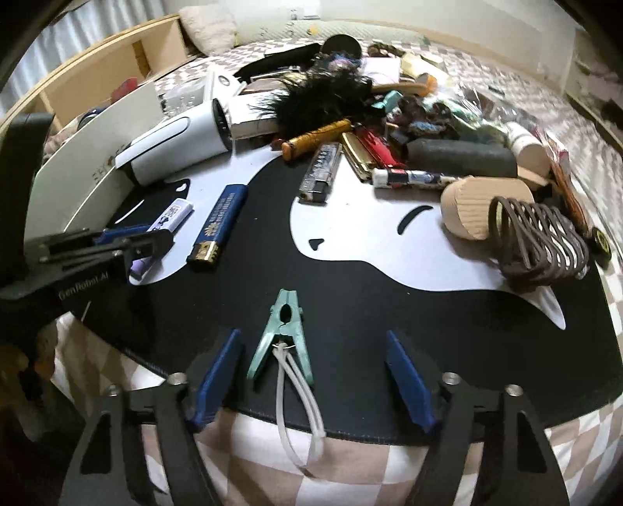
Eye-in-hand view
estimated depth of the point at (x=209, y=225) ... 164 millimetres
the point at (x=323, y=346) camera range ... 123 millimetres
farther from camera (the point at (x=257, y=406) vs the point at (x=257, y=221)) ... the point at (x=257, y=221)
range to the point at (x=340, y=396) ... 109 millimetres
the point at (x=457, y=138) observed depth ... 175 millimetres
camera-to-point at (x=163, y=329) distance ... 132 millimetres
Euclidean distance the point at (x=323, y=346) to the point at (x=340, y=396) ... 28 millimetres
